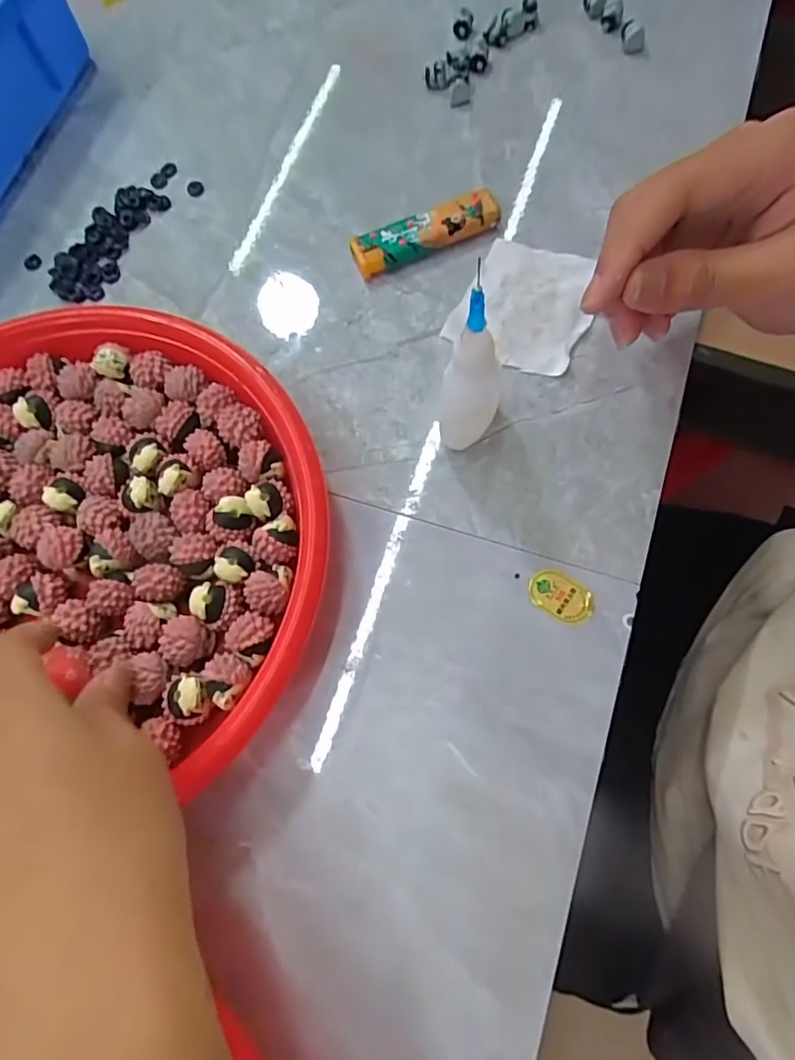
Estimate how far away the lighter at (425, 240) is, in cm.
28.3
